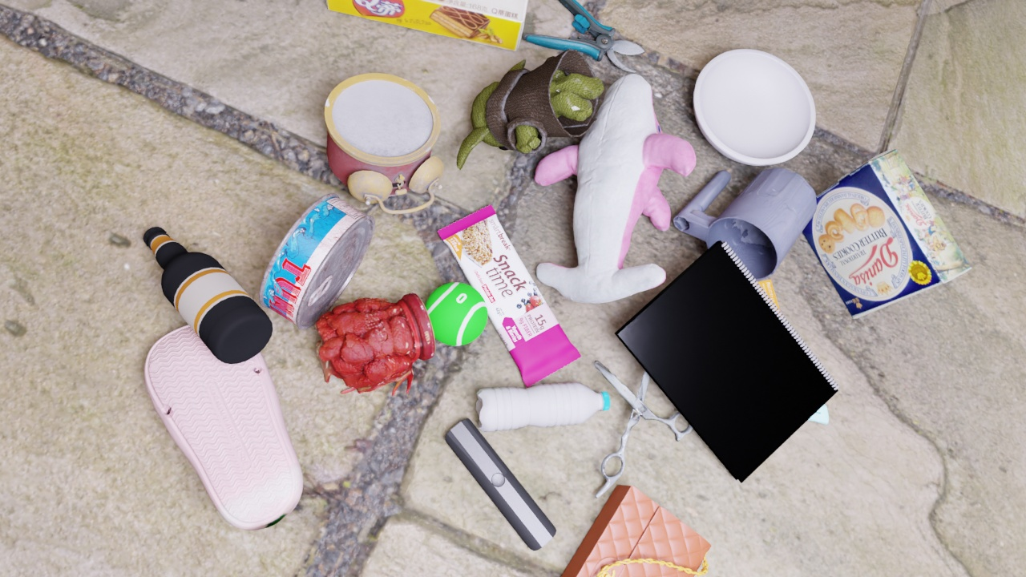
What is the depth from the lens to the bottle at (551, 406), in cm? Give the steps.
Opposite edges: (475, 411), (609, 401)
Actual span parallel to the image plane ≈ 13.8 cm
Apparent span = √((609 − 475)² + (411 − 401)²) = 134 px
Focal length ≈ 740 px
Distance from the camera = focal length × actual span / apparent span = 740 × 13.8 / 134 = 76.2 cm
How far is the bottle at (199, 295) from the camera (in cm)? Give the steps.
Opposite edges: (146, 230), (257, 354)
Actual span parallel to the image plane ≈ 16.2 cm
Apparent span = √((257 − 146)² + (354 − 230)²) = 166 px
Distance from the camera = focal length × actual span / apparent span = 740 × 16.2 / 166 = 72.2 cm
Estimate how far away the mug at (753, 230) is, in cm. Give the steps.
Opposite edges: (707, 182), (797, 239)
Actual span parallel to the image plane ≈ 11.8 cm
Apparent span = √((797 − 707)² + (239 − 182)²) = 107 px
Distance from the camera = focal length × actual span / apparent span = 740 × 11.8 / 107 = 81.6 cm
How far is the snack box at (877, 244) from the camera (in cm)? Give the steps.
Opposite edges: (847, 174), (920, 292)
Actual span parallel to the image plane ≈ 15.0 cm
Apparent span = √((920 − 847)² + (292 − 174)²) = 139 px
Distance from the camera = focal length × actual span / apparent span = 740 × 15.0 / 139 = 79.9 cm
